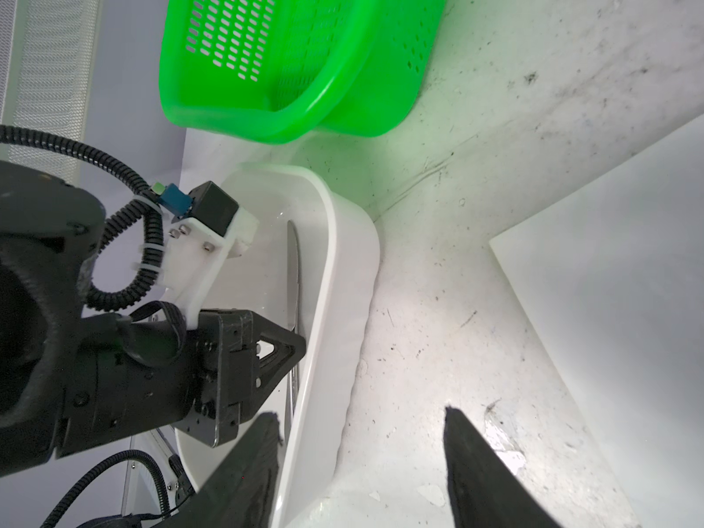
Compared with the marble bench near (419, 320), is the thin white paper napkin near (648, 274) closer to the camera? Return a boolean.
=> True
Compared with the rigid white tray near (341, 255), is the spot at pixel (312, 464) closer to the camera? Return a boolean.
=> False
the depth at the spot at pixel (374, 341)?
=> The depth is 21.9 cm.
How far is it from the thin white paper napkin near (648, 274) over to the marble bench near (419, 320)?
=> About 11.4 cm.
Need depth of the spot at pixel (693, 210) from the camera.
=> About 12.0 cm from the camera.
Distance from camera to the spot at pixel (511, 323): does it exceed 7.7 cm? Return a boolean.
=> True
